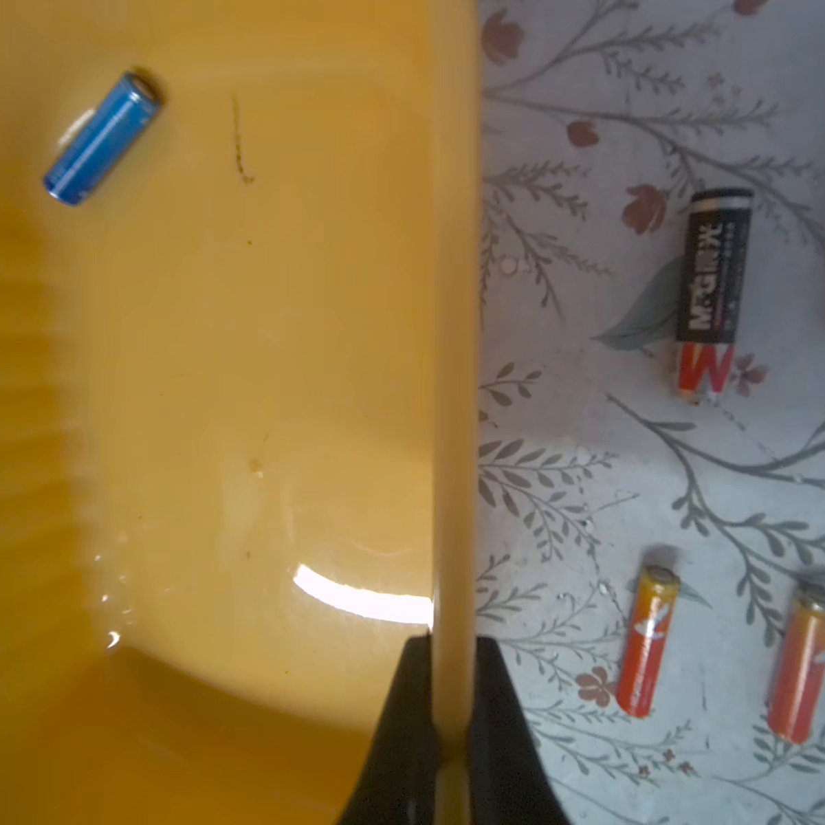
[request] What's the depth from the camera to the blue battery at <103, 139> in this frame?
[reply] Approx. 13.5 cm.
